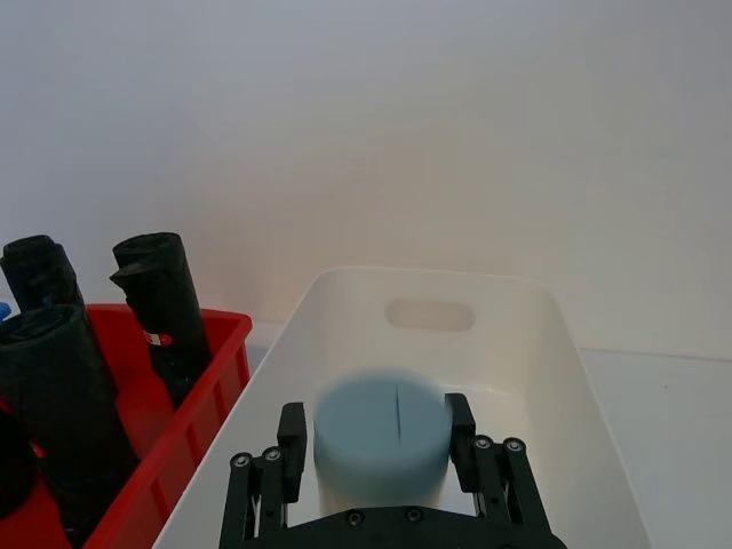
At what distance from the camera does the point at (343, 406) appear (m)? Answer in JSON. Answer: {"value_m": 0.15}
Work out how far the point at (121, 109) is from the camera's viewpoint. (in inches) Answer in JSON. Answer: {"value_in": 17}
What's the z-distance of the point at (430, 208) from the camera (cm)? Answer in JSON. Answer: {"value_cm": 43}
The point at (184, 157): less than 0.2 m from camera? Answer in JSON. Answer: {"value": false}
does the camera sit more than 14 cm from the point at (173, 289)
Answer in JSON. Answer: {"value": true}
